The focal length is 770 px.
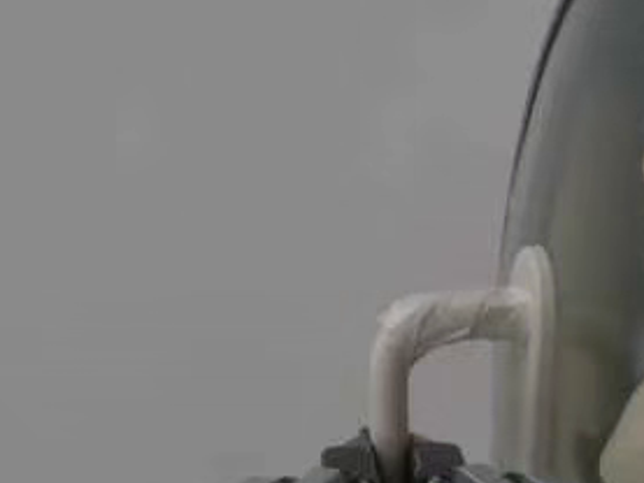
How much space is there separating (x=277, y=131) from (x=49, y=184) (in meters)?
0.16

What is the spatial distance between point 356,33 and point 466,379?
0.837 ft

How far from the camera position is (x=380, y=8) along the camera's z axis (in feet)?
1.81

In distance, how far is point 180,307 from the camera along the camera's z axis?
1.708ft

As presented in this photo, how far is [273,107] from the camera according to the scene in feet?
1.78

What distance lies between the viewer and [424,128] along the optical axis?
543 millimetres

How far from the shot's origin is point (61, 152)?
53.4 cm

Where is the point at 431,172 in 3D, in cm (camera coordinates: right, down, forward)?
(7.7, -4.8, 53.9)

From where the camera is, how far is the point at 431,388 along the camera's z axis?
520 mm

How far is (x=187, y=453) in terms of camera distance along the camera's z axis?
0.51 m

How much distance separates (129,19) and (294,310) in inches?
9.27

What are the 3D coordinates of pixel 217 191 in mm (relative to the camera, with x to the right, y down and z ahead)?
(-72, -34, 533)

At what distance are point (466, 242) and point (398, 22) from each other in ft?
0.54

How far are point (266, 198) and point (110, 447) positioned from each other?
19.6 centimetres

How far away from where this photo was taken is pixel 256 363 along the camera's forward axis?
0.52 meters

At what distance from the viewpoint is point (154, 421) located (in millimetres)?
507

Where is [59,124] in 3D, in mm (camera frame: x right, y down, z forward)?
(-181, -81, 537)

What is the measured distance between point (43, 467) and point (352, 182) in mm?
281
